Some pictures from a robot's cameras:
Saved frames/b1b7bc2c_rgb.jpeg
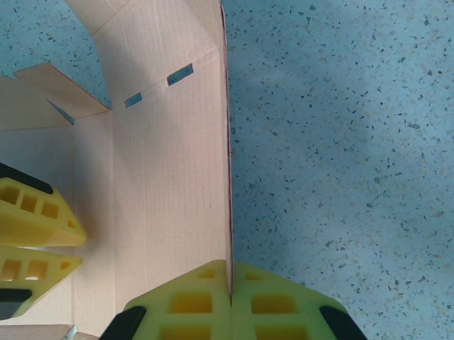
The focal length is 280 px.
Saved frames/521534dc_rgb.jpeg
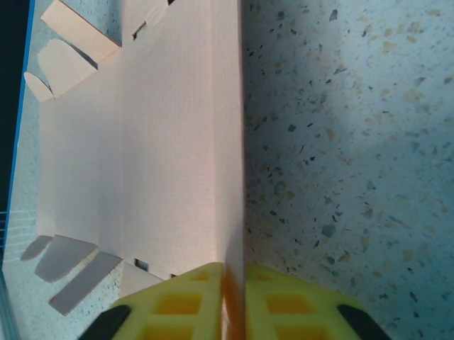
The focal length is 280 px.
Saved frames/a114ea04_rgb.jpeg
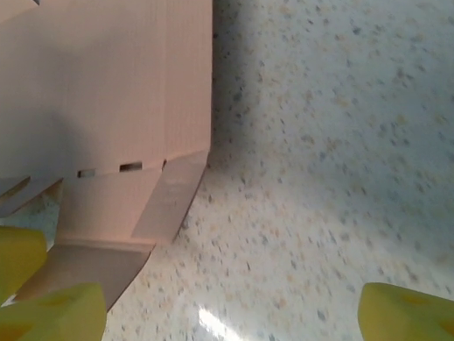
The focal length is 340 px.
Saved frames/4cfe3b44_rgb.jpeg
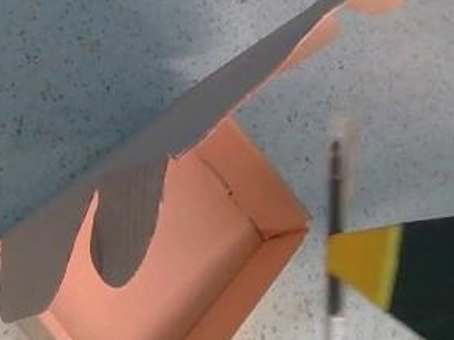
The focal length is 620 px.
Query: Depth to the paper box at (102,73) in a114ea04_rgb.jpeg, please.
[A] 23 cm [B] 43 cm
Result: [A] 23 cm
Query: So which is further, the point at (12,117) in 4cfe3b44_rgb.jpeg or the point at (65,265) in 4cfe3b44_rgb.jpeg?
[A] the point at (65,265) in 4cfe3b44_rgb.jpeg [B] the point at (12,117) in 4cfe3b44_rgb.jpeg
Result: [B] the point at (12,117) in 4cfe3b44_rgb.jpeg
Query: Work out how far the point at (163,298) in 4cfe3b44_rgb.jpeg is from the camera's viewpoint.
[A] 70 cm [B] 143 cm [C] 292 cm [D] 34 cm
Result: [D] 34 cm
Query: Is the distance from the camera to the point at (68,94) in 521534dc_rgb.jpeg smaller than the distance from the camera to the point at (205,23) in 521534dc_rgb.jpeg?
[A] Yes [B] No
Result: [B] No
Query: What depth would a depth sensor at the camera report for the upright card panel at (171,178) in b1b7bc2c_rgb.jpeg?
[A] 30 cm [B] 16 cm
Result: [B] 16 cm
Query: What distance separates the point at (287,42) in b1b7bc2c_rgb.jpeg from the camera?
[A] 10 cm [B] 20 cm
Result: [B] 20 cm
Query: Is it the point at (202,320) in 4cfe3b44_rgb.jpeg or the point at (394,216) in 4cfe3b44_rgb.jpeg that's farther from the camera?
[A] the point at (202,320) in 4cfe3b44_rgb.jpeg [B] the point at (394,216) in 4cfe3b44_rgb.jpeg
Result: [B] the point at (394,216) in 4cfe3b44_rgb.jpeg
